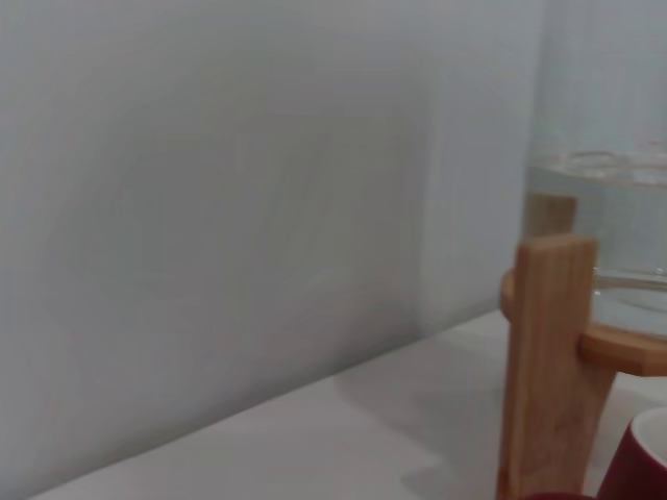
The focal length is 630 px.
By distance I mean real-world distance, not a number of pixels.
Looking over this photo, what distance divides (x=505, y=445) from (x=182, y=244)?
197mm

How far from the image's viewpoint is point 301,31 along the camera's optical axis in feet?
1.23

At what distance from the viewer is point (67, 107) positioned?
299 millimetres

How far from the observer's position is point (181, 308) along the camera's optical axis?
365 millimetres

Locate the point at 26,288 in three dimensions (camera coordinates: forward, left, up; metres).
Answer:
(0.306, 0.143, -0.017)

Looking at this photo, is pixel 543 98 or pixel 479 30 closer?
pixel 543 98

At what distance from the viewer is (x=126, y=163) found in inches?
12.74

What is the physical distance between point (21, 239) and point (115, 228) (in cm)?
4.5

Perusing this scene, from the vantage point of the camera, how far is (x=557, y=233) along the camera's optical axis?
0.28 meters

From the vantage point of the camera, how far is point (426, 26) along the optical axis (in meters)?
0.44

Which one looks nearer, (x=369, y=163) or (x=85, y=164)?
(x=85, y=164)

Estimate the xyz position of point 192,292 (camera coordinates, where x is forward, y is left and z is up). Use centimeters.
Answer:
(36.7, 7.7, -2.3)

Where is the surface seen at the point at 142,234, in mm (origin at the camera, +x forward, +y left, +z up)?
(339, 98, 10)

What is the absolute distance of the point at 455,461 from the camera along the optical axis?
1.143ft

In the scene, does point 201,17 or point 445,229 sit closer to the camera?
point 201,17

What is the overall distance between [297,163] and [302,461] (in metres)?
0.18

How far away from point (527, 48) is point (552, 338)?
1.120 feet

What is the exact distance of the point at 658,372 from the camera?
0.25 meters

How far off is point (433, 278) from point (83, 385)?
11.02 inches

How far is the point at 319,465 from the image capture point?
13.55 inches

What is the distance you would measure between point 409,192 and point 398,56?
96mm
